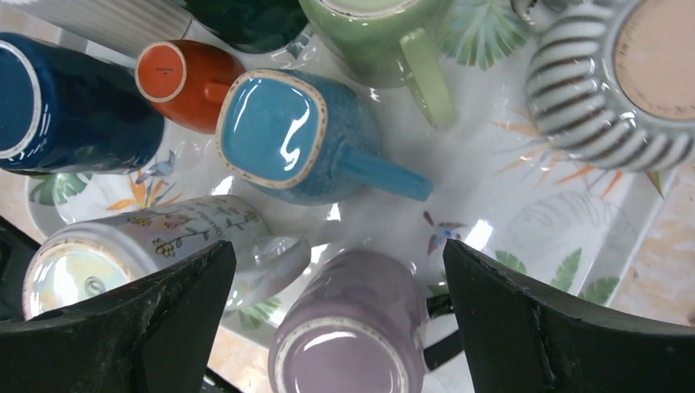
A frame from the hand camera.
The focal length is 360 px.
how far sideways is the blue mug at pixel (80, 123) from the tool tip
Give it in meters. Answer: I'd say 0.165 m left.
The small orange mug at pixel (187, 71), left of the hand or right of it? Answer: From what I can see, left.
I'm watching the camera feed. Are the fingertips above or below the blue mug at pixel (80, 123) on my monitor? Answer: The fingertips appear below the blue mug at pixel (80, 123) in the image.
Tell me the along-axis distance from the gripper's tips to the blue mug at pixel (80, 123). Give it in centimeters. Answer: It's 9.9 cm.
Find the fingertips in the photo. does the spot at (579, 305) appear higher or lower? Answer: In the photo, the spot at (579, 305) appears lower than the fingertips.
